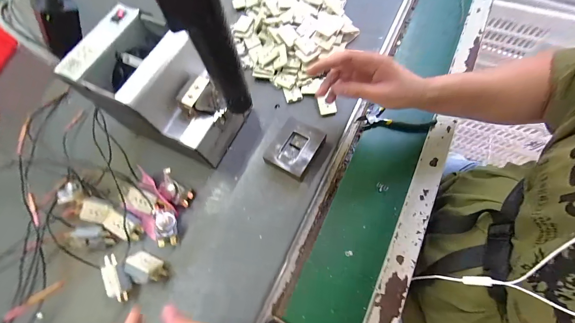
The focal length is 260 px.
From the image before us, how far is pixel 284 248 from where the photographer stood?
0.360 metres

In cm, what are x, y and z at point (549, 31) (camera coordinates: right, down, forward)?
(75.0, -37.4, 73.4)

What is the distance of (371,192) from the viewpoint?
0.406m

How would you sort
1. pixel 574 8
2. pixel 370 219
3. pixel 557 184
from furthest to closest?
pixel 574 8
pixel 370 219
pixel 557 184

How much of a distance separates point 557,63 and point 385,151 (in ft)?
0.767

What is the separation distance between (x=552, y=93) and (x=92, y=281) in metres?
0.674

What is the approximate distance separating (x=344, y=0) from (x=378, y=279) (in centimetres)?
50.3

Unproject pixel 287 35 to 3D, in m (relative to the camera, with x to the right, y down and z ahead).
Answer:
(0.000, -0.215, 0.435)

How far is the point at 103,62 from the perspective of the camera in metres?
0.319

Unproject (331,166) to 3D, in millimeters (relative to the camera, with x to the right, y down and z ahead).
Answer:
(70, 8, 413)

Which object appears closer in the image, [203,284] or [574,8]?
[203,284]

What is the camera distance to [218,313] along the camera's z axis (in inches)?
12.49

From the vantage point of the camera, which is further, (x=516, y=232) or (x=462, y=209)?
(x=462, y=209)

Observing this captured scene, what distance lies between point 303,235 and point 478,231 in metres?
0.236

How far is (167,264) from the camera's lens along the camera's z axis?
35.1cm

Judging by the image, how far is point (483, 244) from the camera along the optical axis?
33.4 cm

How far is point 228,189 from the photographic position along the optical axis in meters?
0.391

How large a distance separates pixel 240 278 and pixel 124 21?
366 millimetres

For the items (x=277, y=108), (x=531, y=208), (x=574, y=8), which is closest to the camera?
(x=531, y=208)

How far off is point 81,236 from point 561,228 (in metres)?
0.549

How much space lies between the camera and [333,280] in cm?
36.8

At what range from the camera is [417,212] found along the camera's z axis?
1.273 ft

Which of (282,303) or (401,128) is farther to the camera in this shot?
(401,128)
